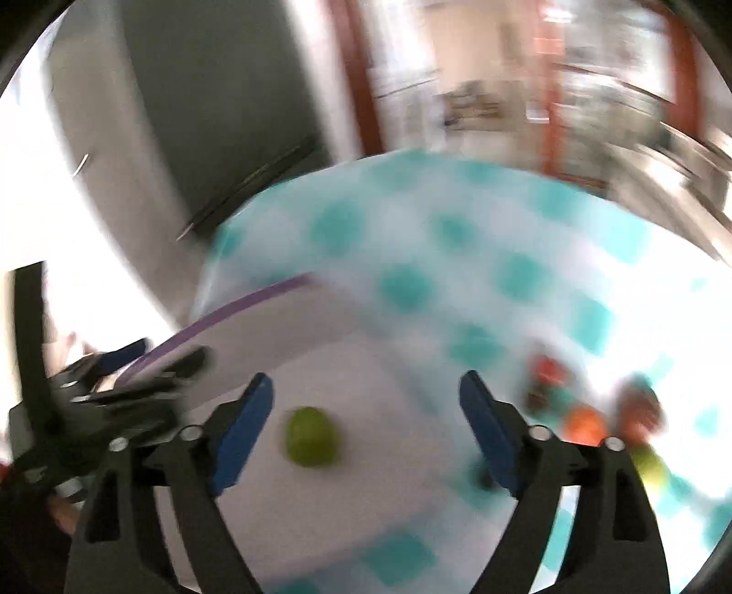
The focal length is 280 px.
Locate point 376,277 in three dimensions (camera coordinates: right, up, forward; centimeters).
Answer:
(1.0, 3.2, 33.3)

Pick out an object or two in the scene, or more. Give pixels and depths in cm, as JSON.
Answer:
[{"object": "box", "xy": [374, 442], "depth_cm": 25.4}, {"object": "grey cabinet", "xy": [160, 137], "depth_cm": 35.4}]

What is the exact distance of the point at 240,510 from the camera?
213 mm

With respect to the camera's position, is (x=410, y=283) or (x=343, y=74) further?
(x=343, y=74)

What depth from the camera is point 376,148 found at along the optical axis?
3.366ft

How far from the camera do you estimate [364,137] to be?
989mm

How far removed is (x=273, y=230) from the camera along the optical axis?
0.292 meters

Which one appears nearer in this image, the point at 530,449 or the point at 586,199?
the point at 530,449

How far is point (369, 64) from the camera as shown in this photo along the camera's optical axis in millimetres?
786

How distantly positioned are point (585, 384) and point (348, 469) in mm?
275

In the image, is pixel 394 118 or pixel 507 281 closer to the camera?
pixel 507 281

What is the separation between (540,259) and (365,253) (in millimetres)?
216

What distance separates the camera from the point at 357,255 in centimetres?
32.9

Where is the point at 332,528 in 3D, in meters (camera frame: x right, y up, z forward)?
(-0.032, -0.208, 0.198)

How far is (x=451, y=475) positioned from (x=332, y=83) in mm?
1174

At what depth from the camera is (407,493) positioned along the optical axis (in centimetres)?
21.3

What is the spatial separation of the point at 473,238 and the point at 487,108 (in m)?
5.341

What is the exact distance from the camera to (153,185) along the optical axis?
438mm
